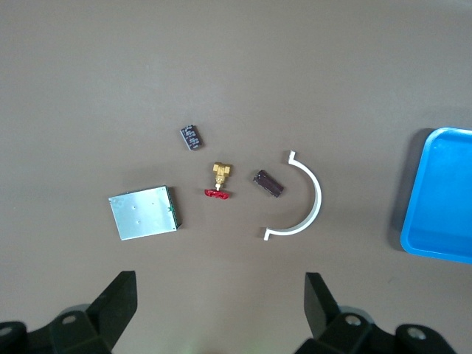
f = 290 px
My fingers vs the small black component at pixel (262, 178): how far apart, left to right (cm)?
6.0 cm to the right
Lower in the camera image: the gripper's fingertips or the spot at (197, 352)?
the spot at (197, 352)
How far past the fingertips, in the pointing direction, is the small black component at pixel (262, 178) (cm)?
43.4 cm
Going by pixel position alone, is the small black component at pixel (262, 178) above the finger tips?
yes
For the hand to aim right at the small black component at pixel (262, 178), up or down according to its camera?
up
